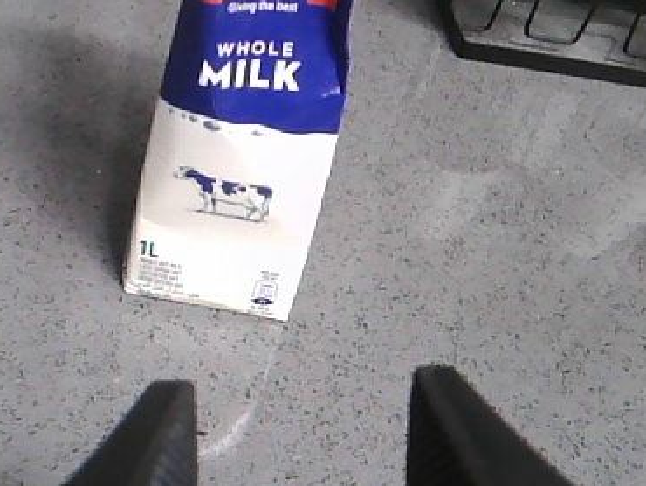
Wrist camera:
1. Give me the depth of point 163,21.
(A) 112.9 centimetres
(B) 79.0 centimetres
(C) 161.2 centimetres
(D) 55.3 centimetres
(D)
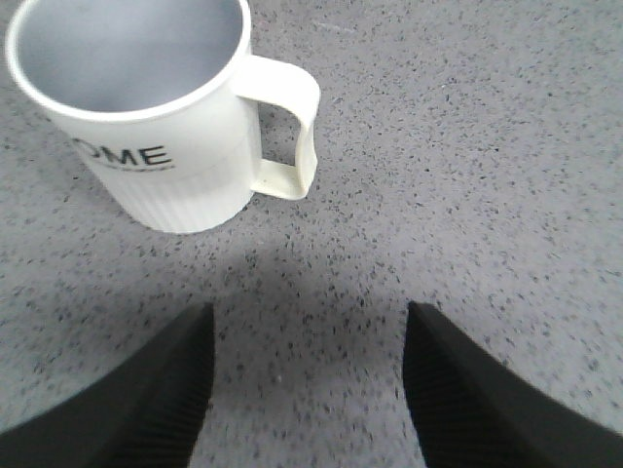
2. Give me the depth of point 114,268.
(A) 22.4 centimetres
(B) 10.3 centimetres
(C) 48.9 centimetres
(A)
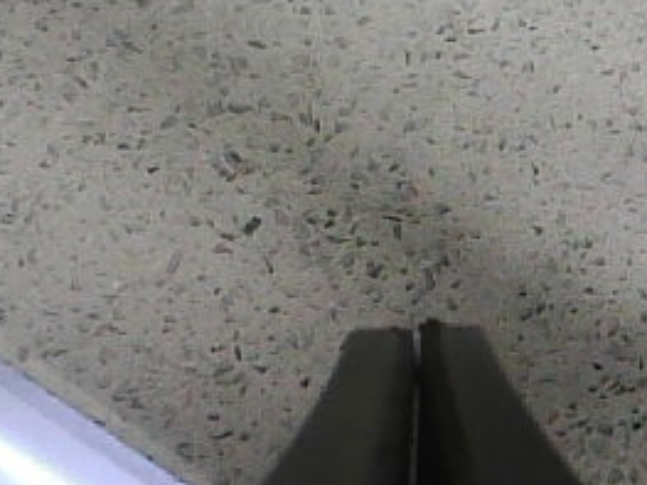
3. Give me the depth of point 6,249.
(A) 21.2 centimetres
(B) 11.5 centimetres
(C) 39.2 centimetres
(A)
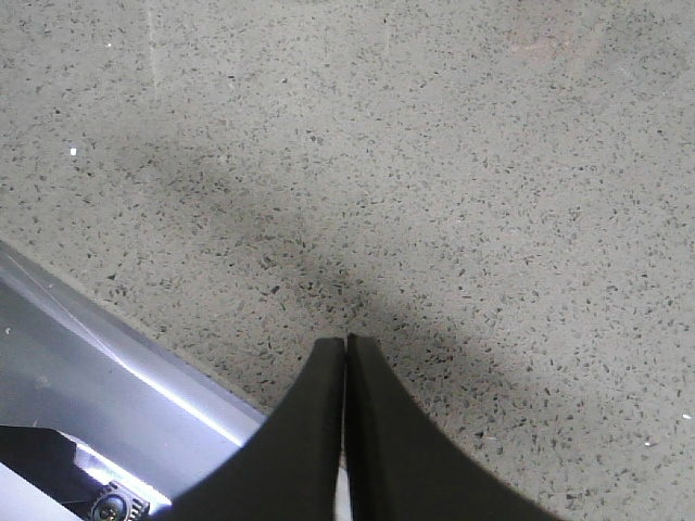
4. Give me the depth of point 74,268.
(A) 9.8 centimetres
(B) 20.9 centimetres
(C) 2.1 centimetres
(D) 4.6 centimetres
(B)
